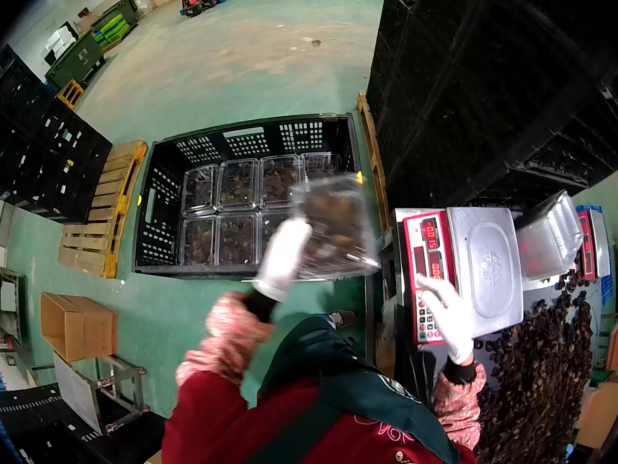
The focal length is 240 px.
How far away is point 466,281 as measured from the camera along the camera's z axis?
40.6cm

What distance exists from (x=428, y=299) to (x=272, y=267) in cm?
24.8

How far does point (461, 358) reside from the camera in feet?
0.891

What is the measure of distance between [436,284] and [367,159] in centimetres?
128.2

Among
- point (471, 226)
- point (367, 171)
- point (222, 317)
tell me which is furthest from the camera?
point (367, 171)

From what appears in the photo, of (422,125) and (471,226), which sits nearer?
(471,226)

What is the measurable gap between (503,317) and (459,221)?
0.253m

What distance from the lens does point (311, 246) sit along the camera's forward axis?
1.287 feet

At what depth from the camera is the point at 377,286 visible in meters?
1.091

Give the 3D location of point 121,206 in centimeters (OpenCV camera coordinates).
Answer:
(-146.8, -22.1, 141.8)

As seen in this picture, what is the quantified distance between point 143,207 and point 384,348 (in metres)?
1.109

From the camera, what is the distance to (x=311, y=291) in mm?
1282

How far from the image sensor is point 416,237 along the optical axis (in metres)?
0.501

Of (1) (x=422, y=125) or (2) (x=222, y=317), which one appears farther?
(1) (x=422, y=125)

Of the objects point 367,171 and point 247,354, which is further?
point 367,171

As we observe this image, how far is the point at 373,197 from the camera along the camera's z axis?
1.381m

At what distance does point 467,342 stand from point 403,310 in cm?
23.6

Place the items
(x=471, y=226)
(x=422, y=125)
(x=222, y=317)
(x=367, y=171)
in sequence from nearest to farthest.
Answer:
1. (x=222, y=317)
2. (x=471, y=226)
3. (x=422, y=125)
4. (x=367, y=171)

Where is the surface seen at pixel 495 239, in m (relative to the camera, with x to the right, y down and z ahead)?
(0.439, 0.012, 0.427)

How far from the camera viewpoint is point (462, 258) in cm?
41.8

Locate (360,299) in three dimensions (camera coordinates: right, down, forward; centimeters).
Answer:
(28.8, 37.4, 125.3)

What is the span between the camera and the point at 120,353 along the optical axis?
1226 mm

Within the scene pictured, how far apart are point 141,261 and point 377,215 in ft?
3.964
